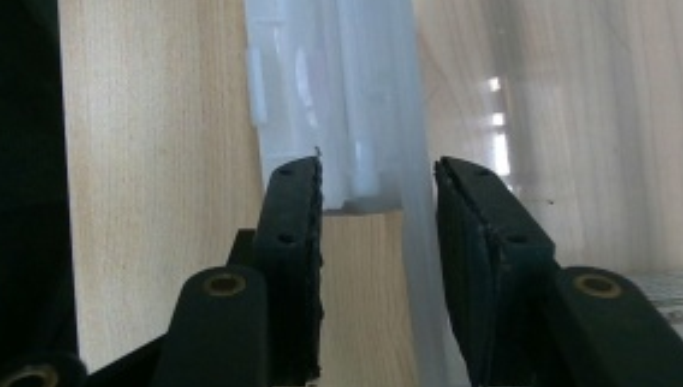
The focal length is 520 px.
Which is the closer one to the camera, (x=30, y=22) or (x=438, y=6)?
(x=438, y=6)

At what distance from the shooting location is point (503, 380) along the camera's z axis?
7.6 centimetres

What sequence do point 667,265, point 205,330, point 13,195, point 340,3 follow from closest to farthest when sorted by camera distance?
point 205,330
point 340,3
point 667,265
point 13,195

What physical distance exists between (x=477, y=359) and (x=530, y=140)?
0.374 ft

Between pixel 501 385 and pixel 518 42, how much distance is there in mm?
133

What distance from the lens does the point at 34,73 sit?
0.236m

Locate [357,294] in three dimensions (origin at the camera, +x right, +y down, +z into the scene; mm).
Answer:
(5, 34, 180)

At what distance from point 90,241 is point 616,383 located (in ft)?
0.579

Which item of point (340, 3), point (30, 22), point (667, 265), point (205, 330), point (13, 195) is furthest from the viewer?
point (30, 22)

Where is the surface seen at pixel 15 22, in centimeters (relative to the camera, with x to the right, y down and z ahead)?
(-15.5, -8.1, 24.0)

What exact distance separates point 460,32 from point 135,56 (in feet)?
0.379

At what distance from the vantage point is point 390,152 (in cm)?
8.6

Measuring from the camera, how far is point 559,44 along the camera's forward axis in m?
0.175

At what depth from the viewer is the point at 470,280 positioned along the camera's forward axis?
82mm

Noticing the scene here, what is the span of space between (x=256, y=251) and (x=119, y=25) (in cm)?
14.7

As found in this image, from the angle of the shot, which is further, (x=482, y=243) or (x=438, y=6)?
(x=438, y=6)

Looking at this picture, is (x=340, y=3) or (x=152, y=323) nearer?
(x=340, y=3)

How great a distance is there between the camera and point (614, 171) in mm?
174

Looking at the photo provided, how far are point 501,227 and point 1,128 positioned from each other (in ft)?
0.728

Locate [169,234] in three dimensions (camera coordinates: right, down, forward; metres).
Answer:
(-0.060, 0.014, 0.183)

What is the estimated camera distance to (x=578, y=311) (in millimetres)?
63

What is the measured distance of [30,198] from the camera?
221 mm

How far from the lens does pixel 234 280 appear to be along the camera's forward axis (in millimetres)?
71
